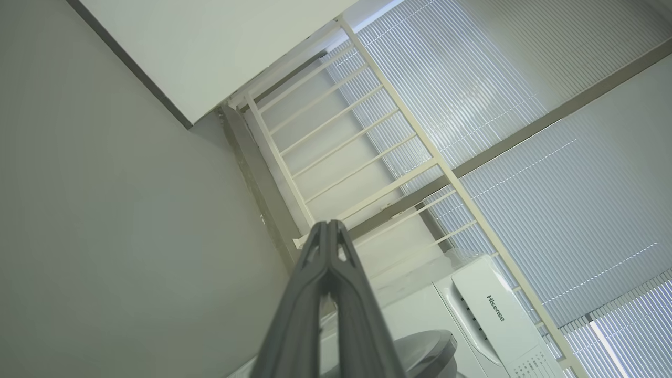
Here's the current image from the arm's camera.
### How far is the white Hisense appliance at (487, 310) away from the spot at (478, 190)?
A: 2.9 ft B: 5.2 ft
A: 2.9 ft

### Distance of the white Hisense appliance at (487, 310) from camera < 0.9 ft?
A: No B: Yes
A: No

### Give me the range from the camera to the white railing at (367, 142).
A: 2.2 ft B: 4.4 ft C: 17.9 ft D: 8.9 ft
B: 4.4 ft

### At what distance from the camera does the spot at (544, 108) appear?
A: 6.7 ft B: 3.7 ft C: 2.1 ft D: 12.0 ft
B: 3.7 ft

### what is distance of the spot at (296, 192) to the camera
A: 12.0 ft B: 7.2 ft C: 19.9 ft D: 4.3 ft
D: 4.3 ft

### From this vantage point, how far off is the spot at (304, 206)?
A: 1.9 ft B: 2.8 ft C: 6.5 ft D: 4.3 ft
D: 4.3 ft

